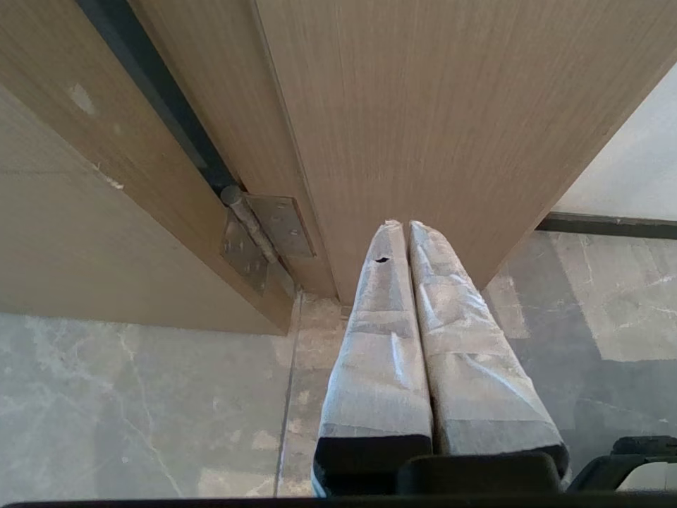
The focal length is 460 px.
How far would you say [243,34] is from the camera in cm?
21.8

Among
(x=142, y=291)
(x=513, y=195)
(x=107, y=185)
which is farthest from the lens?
(x=142, y=291)

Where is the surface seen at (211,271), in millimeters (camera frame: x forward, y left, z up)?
(373, 101, -14)

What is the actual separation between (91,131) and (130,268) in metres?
0.191

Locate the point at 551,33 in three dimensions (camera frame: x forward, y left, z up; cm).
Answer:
(18.4, -8.7, 9.0)

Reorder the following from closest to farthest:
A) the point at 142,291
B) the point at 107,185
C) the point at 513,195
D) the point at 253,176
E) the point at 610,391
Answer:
1. the point at 107,185
2. the point at 513,195
3. the point at 253,176
4. the point at 142,291
5. the point at 610,391

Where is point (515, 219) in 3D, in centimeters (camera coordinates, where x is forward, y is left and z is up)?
(35.3, -13.9, 2.7)

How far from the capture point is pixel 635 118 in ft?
1.502

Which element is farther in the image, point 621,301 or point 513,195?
point 621,301

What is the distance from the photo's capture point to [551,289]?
0.684m

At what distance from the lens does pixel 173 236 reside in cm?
30.4

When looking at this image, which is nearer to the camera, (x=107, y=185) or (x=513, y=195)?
(x=107, y=185)

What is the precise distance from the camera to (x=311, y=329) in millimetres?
680

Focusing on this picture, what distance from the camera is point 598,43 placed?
185 mm

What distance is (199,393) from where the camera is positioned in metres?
0.646

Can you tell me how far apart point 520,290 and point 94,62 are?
629 millimetres

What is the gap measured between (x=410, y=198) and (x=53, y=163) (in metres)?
0.219

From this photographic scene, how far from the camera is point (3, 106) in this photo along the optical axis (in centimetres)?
18.1

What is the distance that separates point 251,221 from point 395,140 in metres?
0.206

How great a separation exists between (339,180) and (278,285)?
0.958ft

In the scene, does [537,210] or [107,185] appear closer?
[107,185]

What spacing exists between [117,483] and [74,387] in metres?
0.148

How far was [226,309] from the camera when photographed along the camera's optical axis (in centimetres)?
51.1
